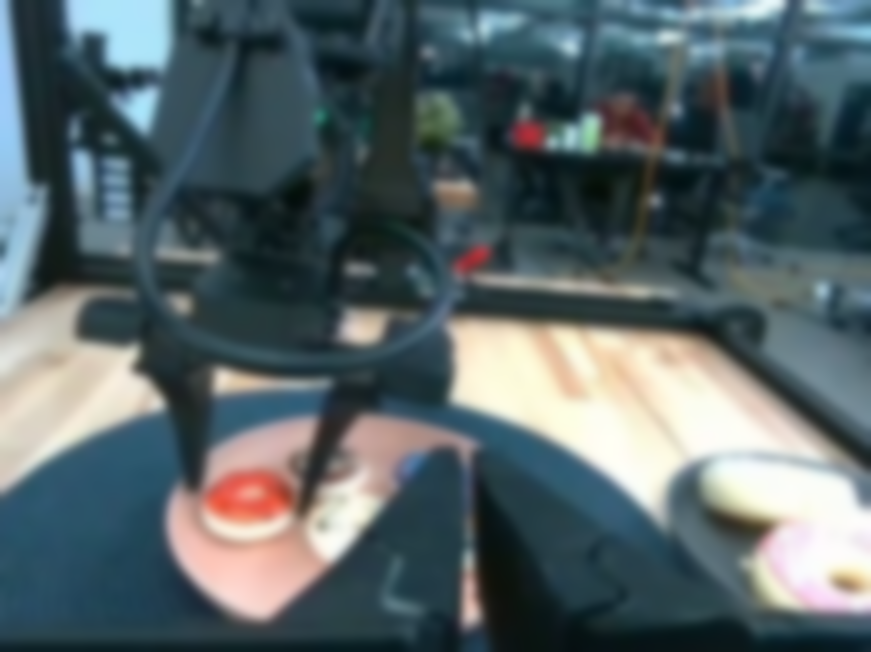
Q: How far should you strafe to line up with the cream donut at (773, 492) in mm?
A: right: 193 millimetres
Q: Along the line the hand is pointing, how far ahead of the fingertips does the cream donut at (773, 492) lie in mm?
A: roughly 240 millimetres
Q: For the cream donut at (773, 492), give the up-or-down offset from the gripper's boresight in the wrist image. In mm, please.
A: down: 143 millimetres
